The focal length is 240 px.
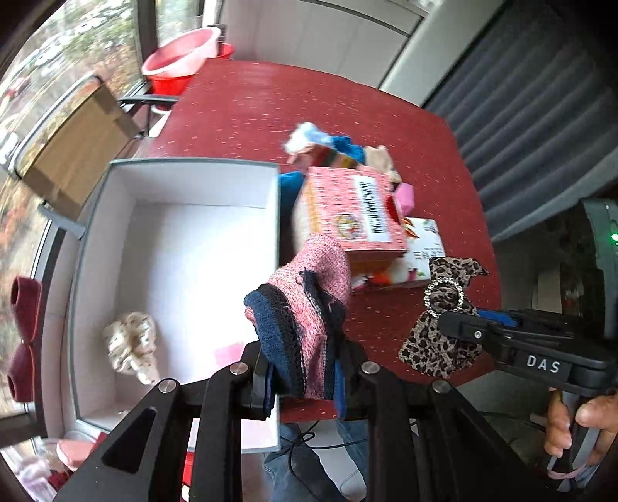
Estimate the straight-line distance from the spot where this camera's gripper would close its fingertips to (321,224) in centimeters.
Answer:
7.6

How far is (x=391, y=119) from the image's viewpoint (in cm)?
48.5

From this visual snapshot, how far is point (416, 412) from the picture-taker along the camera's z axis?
0.208 ft

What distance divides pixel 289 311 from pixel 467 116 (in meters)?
1.369

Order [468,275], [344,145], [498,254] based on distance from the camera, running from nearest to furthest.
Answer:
[468,275] → [344,145] → [498,254]

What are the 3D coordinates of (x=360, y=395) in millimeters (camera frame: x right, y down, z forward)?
(19, 44, 70)

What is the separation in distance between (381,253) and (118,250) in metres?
0.300

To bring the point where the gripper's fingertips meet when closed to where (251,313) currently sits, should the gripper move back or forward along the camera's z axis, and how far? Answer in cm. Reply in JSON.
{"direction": "back", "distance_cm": 3.5}

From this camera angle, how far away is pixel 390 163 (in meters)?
0.354

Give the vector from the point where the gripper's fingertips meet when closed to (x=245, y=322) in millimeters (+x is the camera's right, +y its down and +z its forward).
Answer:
(-69, 34, 140)

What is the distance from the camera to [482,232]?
0.456 metres

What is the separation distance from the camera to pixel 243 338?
0.864ft

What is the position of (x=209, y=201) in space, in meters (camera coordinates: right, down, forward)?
(-0.125, -0.083, 0.290)

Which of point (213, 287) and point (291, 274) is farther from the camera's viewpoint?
point (213, 287)

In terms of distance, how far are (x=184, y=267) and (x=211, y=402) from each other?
245 millimetres

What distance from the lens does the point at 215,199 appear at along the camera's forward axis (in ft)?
0.947

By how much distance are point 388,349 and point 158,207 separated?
0.378 m

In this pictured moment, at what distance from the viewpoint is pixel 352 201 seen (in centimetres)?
18.0

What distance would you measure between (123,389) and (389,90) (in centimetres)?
173.2

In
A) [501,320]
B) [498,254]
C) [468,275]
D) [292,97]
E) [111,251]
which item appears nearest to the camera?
[501,320]

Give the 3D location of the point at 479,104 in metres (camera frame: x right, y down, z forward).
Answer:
(0.866, -0.794, 0.727)

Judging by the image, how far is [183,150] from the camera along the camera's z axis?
31.6 centimetres

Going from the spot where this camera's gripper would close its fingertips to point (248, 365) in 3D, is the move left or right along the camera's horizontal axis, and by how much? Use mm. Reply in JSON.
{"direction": "left", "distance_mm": 20}

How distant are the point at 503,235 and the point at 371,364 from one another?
95.1 cm

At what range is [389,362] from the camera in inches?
11.90

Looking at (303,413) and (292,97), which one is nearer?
(303,413)

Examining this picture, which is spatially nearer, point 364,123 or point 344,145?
point 344,145
